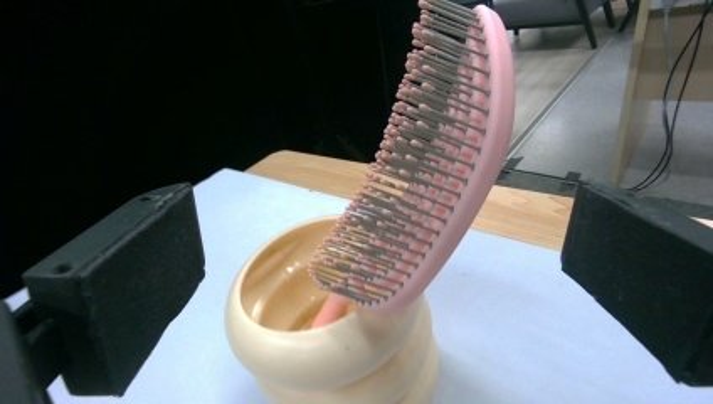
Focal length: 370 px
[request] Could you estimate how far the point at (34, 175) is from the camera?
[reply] 95.0 cm
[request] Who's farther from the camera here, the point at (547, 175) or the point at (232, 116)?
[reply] The point at (547, 175)
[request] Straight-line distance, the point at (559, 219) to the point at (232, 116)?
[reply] 116.8 cm
